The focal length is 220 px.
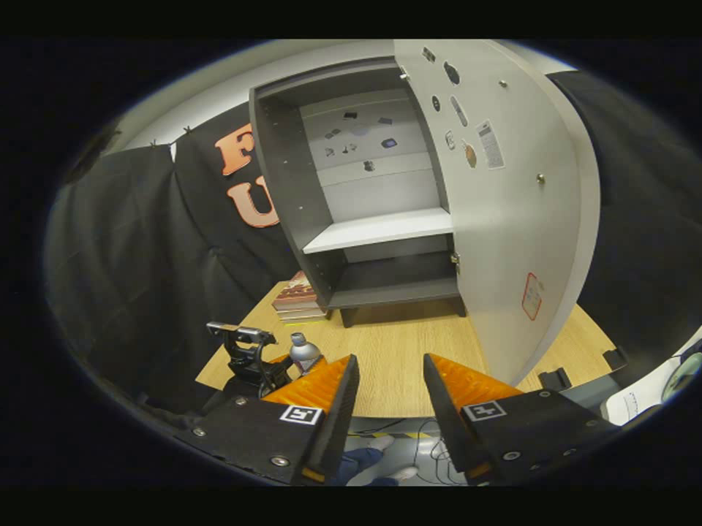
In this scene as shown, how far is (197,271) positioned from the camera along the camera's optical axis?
872 millimetres

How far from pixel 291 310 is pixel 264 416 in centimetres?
76.5

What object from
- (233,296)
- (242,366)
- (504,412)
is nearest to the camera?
(504,412)

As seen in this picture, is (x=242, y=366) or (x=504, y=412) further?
(x=242, y=366)

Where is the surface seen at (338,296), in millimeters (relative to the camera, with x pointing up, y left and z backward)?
(-119, 39, -686)

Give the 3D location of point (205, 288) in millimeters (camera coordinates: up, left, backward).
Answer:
(-126, 765, -934)

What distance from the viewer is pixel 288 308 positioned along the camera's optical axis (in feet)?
2.578

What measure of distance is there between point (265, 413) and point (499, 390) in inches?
4.26

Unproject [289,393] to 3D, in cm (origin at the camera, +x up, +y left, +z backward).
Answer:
(-7.4, 3.5, -9.0)

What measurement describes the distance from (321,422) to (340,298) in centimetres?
61.6

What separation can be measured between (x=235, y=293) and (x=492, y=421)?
116.3 cm

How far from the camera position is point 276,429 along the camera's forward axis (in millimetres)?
51

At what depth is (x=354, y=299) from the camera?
0.652 meters

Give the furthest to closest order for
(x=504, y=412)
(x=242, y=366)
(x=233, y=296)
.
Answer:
(x=233, y=296) > (x=242, y=366) > (x=504, y=412)

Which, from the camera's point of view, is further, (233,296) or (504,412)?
(233,296)

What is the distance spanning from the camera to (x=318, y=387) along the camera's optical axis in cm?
9.8

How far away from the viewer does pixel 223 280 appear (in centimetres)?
94.5

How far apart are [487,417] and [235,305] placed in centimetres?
121.2

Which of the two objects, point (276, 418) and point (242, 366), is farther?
point (242, 366)

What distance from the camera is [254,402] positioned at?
69 millimetres

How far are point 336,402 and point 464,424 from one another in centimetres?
5.8

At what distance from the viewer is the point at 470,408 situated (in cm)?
5.6

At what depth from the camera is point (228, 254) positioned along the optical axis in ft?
2.950
